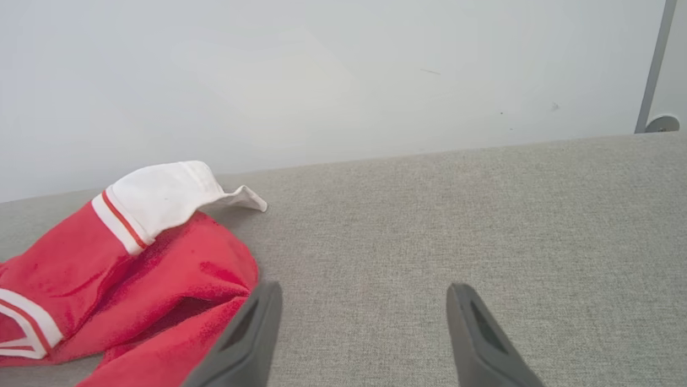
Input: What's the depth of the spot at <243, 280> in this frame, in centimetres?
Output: About 25 cm from the camera.
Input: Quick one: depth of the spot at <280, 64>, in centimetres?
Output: The depth is 54 cm.
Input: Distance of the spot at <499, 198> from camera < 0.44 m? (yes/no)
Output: Yes.
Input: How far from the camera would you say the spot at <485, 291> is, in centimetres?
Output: I'd say 25 cm.
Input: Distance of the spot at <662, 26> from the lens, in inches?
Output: Approximately 18 in.
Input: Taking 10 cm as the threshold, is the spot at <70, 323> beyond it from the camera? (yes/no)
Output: Yes.
